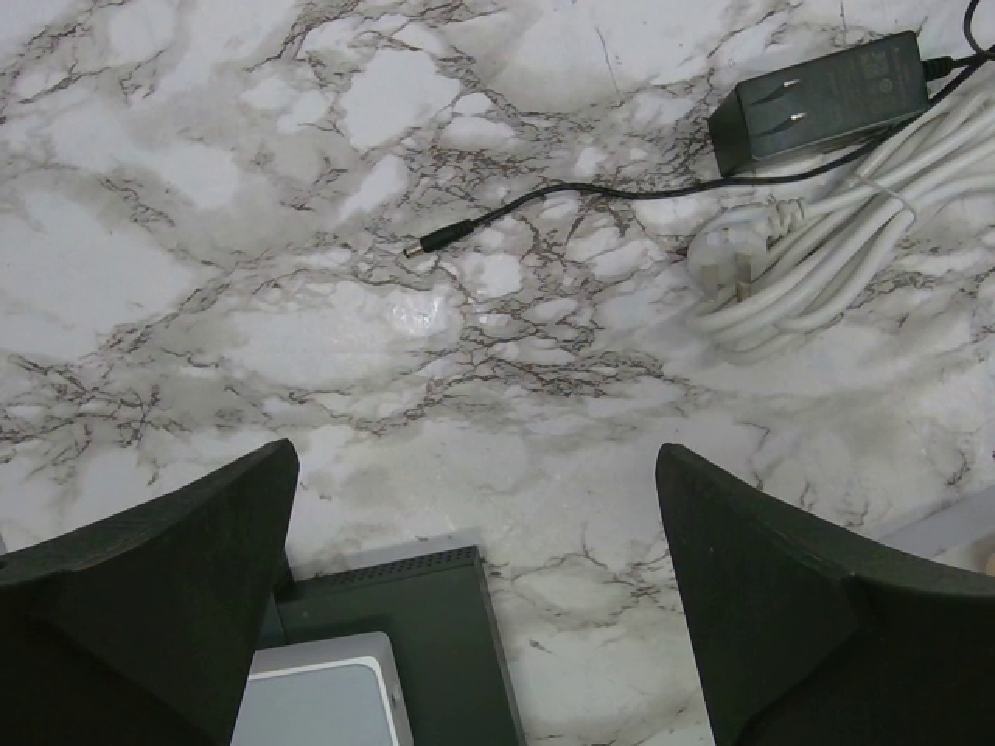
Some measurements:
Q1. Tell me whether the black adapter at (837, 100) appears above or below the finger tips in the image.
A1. above

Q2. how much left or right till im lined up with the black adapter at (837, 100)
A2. right by 14.2 cm

